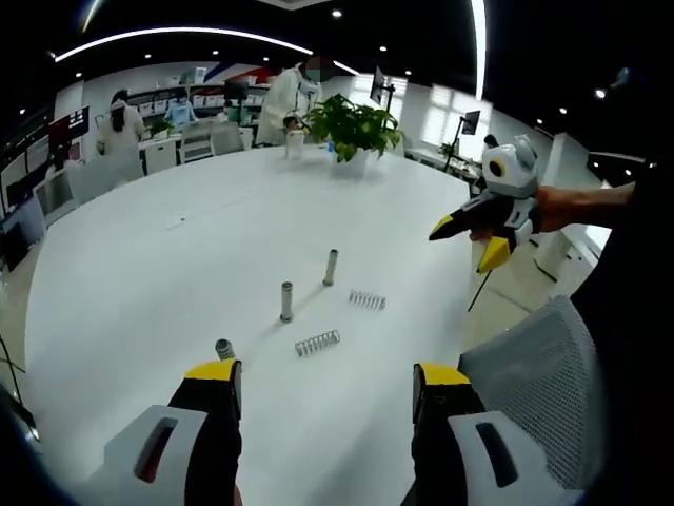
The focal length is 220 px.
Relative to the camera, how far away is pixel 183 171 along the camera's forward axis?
729 mm

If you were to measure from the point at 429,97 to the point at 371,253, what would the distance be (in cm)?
582.3

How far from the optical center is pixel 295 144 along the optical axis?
2.984 feet

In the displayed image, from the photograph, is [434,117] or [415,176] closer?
[415,176]

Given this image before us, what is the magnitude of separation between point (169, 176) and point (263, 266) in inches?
28.35

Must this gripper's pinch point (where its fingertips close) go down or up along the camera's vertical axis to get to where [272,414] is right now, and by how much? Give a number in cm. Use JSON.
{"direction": "down", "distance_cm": 8.7}

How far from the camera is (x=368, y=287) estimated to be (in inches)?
13.40

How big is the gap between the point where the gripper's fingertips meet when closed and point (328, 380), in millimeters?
118

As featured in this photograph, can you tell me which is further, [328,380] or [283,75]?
[283,75]

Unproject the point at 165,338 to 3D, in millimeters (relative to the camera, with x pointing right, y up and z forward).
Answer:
(-202, -93, 206)

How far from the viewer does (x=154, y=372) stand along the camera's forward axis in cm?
16.8

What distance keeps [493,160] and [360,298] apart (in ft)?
0.888

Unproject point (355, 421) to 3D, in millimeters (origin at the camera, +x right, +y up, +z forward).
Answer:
(24, -156, 179)

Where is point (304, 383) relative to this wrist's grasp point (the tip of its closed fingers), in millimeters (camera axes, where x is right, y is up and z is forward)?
(-31, -66, 91)

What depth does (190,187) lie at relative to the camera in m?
0.583

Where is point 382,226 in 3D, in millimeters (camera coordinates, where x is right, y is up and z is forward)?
(124, 88, 521)

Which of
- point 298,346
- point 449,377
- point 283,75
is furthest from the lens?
point 283,75

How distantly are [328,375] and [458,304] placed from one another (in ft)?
0.851

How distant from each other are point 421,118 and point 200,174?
5516mm

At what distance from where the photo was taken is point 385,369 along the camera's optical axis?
0.231m

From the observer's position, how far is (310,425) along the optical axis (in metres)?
0.170

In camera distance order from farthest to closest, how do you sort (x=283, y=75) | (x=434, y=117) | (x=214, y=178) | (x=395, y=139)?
(x=434, y=117) → (x=283, y=75) → (x=395, y=139) → (x=214, y=178)

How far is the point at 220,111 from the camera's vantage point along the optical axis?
12.699ft

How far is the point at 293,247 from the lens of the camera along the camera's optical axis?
0.396m

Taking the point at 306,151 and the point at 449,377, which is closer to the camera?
the point at 449,377

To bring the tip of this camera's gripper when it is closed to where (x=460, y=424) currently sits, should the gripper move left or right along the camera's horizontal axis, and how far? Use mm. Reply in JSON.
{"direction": "right", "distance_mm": 39}

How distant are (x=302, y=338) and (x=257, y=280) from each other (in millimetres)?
117
